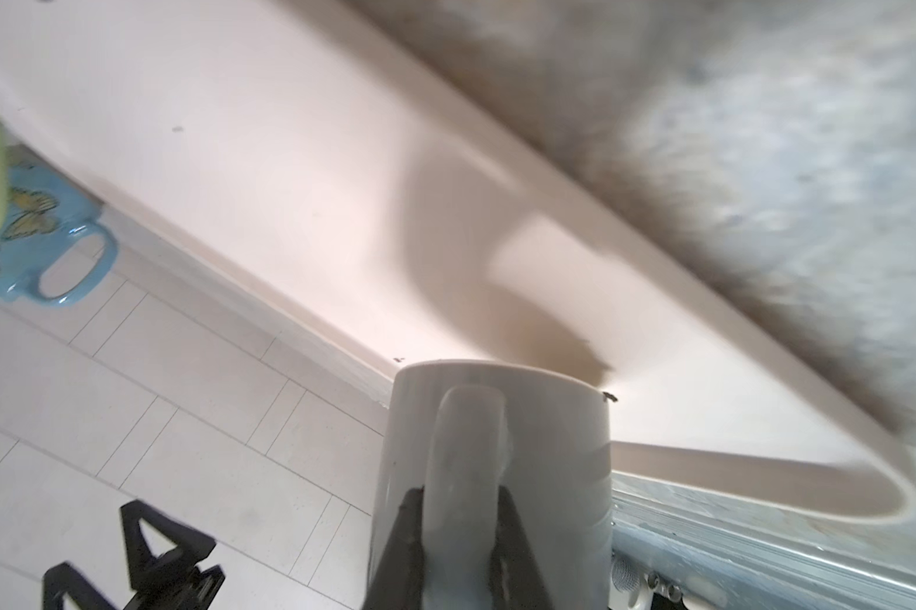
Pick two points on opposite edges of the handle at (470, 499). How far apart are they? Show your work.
True size ≈ 1.5 cm
Edges: (424, 494), (497, 502)
Size in the image = √((497 − 424)² + (502 − 494)²) = 73 px
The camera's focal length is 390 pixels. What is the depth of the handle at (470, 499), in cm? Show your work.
Depth = focal length × true size ÷ size in the image = 390 × 1.5 ÷ 73 = 8.0 cm
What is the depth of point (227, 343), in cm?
70.6
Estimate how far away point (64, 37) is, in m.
0.120
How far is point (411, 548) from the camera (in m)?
0.071
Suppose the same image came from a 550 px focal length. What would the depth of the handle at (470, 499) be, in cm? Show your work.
Depth = focal length × true size ÷ size in the image = 550 × 1.5 ÷ 73 = 11.3 cm
